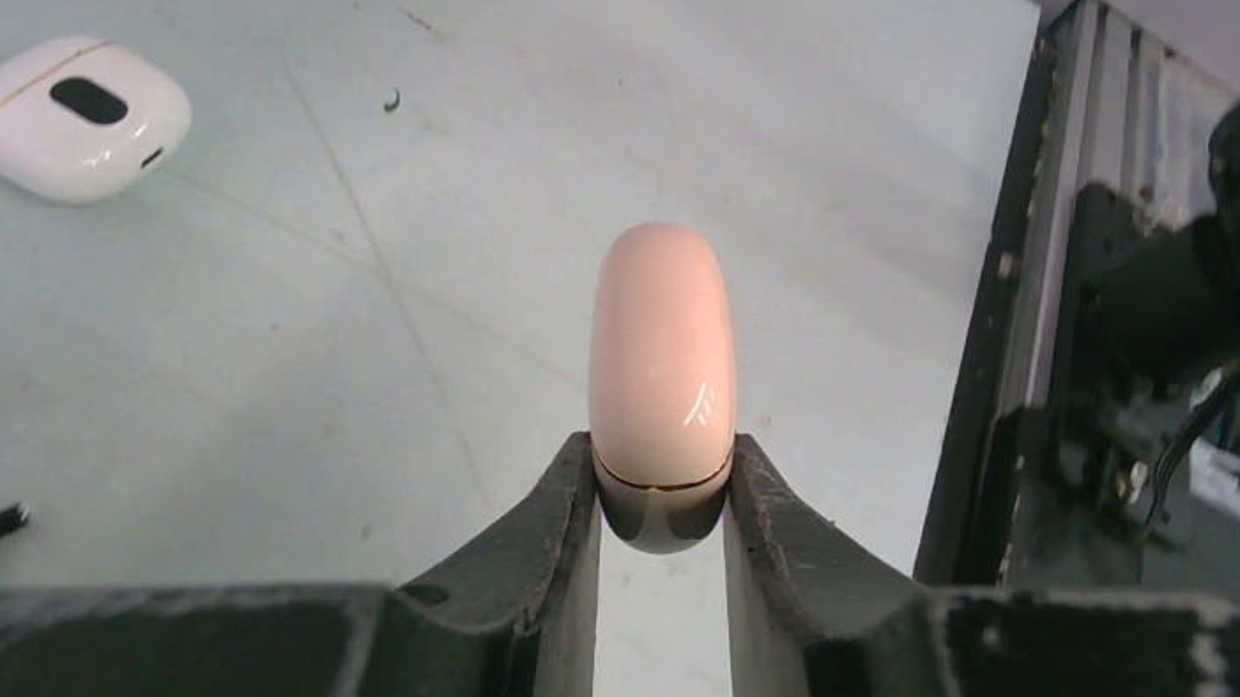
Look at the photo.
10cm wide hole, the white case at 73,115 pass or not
Yes
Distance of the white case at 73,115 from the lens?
Approximately 21.4cm
